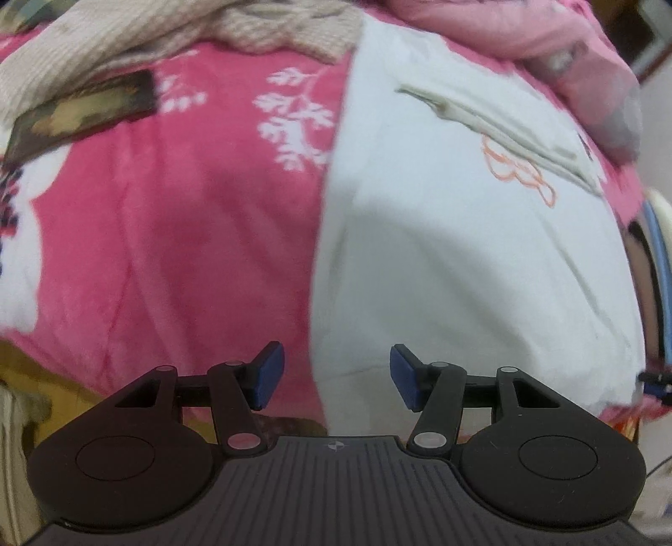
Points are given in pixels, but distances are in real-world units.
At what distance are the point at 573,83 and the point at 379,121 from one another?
0.678m

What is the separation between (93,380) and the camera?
141mm

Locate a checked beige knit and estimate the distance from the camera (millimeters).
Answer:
(176, 38), 208 millimeters

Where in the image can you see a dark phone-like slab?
(80,113)

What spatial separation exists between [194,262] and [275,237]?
0.056m

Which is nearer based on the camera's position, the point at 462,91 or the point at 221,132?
the point at 221,132

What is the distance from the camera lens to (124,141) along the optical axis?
18.3 cm

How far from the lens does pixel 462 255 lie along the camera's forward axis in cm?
24.2

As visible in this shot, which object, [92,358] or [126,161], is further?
[126,161]

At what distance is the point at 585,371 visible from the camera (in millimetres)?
245

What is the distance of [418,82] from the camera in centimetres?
32.5

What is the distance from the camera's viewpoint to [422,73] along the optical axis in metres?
0.344

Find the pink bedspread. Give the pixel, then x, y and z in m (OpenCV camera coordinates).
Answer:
(167, 219), at (-0.112, -0.039, 0.179)

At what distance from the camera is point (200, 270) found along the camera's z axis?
0.178 metres

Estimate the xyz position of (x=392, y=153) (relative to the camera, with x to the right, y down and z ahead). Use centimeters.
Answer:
(4.7, -11.3, 26.4)

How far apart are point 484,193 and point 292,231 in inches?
7.88

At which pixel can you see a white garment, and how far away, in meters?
(454, 234), 0.248 meters

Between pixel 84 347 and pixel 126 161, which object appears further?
pixel 126 161

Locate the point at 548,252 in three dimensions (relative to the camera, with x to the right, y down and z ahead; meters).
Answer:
(0.227, -0.029, 0.289)

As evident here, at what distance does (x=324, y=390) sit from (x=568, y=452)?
14.8 centimetres

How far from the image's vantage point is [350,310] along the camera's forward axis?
199mm
